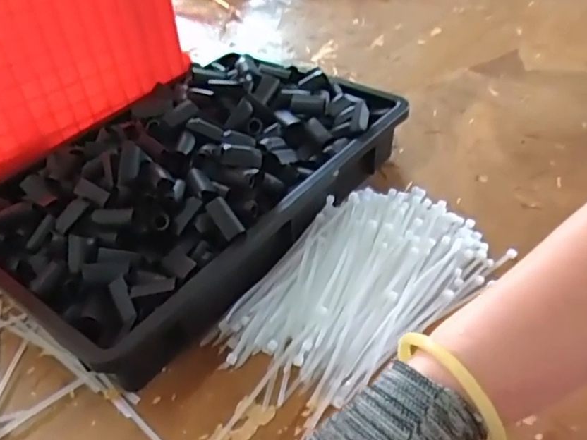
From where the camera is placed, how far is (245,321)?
16.78 inches

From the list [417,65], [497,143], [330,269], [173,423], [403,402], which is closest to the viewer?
[403,402]

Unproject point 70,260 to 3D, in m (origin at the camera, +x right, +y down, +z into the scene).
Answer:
(-0.158, 0.029, 0.403)

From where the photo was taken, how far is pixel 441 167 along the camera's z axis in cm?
56.5

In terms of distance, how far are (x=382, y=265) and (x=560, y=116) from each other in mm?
317

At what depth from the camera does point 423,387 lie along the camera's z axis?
0.835ft

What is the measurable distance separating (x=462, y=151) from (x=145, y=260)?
34.2 cm

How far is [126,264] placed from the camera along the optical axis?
0.407 metres

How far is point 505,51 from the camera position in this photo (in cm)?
73.5

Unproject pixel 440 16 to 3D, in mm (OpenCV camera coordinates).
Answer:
(218, -301, 841)

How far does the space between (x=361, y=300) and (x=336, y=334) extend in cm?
3.5

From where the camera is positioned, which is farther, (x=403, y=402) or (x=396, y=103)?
(x=396, y=103)

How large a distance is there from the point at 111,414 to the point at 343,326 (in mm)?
173

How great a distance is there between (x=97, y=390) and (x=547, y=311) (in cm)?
30.4

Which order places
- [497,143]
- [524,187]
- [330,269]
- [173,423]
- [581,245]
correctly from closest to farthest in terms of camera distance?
[581,245] → [173,423] → [330,269] → [524,187] → [497,143]

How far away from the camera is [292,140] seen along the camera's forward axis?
1.664 ft

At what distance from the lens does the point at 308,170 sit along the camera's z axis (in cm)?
48.6

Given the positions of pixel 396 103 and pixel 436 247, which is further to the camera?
pixel 396 103

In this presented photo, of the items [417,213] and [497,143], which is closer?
[417,213]

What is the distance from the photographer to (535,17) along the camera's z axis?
825mm

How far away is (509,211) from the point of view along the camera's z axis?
506mm

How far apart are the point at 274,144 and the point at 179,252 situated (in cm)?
13.2

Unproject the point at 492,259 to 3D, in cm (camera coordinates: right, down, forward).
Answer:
(16.2, 3.2, 46.3)
